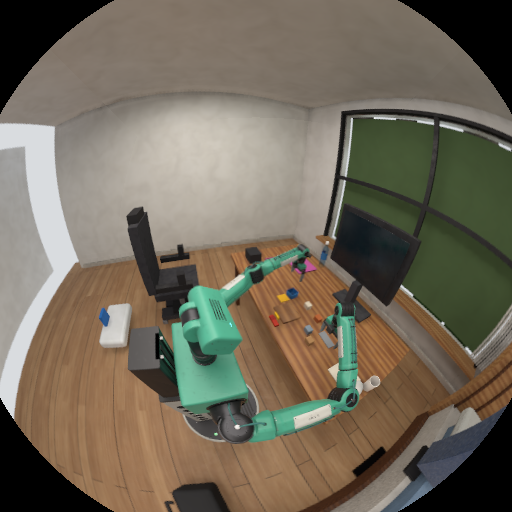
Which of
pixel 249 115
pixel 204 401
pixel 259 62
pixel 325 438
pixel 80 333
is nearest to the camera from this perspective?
pixel 204 401

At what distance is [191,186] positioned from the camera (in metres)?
2.75

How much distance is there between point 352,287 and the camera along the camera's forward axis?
119.1 centimetres

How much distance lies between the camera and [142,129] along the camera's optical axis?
6.224ft

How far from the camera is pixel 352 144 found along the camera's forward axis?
215.1cm

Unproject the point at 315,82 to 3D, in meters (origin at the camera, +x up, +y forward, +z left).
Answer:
(2.315, 1.437, -0.794)

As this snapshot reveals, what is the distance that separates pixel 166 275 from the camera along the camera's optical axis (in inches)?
71.02

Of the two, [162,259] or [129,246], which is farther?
[129,246]

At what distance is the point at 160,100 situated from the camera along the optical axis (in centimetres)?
174.0

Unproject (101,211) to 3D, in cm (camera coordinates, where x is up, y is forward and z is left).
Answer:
(79.9, 223.7, 277.5)

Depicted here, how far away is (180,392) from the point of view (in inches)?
14.30

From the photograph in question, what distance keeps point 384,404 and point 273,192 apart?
3776 mm

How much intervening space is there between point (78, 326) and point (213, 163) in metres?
3.34

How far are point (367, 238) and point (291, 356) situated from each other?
0.91 metres

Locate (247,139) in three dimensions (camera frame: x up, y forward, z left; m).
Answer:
(2.059, 2.648, 0.150)

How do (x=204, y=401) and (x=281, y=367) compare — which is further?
(x=281, y=367)

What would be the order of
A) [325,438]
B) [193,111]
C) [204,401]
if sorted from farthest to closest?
[193,111] > [325,438] > [204,401]

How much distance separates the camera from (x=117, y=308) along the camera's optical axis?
164.3cm

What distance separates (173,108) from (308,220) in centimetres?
333.4

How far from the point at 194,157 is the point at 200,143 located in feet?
0.86

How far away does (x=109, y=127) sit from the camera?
1.60 m

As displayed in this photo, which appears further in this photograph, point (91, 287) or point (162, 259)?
point (91, 287)

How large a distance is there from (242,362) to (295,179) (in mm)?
3379
